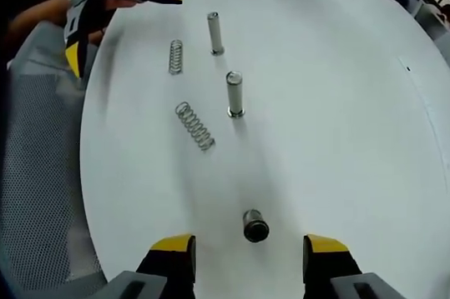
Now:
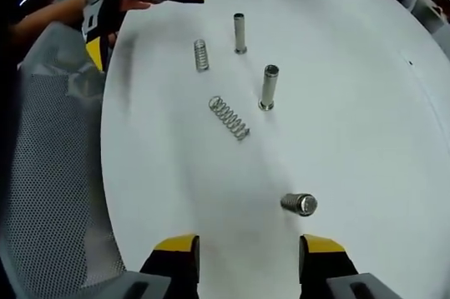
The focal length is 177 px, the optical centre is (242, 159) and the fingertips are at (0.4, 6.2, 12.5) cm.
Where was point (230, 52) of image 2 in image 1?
[206, 53]
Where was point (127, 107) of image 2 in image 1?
[105, 109]
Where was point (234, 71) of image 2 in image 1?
[208, 74]
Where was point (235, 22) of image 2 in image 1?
[209, 22]
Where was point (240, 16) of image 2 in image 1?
[215, 15]
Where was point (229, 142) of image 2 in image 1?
[195, 151]
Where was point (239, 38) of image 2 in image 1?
[214, 39]
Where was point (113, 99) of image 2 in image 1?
[93, 100]
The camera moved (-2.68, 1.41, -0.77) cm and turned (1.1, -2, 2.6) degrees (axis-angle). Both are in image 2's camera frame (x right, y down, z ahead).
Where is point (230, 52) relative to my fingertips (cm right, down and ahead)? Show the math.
In image 1: (206, 53)
Lens distortion: too large to triangulate
Depth ~ 20.1 cm
Right of the camera ~ -1.7 cm
Down from the camera ~ -14.2 cm
From the fingertips = (right, down, depth) - fingertips = (-1.7, -14.2, 20.1) - (0.4, 6.2, 12.5) = (-2.1, -20.4, 7.6) cm
Would closing now pinch that exact spot? no
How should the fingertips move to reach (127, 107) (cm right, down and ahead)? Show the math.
In image 1: (105, 109)
Lens distortion: too large to triangulate
Depth ~ 18.8 cm
Right of the camera ~ -15.1 cm
Down from the camera ~ -6.8 cm
From the fingertips = (right, down, depth) - fingertips = (-15.1, -6.8, 18.8) - (0.4, 6.2, 12.5) = (-15.5, -13.0, 6.3) cm
Would closing now pinch that exact spot? no
